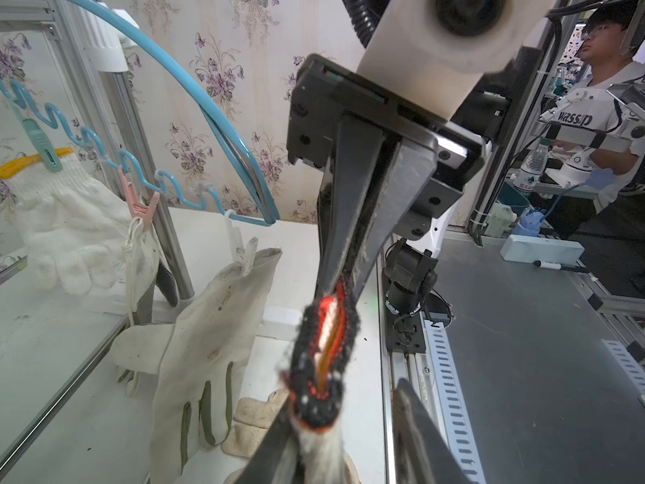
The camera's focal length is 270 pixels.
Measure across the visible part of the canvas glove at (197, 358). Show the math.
True span ≈ 15.6 cm
Edge pixels: (119, 335), (243, 372)
Span in pixels = sqrt((243 - 119)^2 + (372 - 335)^2) = 129 px
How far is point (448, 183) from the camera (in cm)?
14.6
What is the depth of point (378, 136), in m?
0.122
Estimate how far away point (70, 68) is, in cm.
60.6
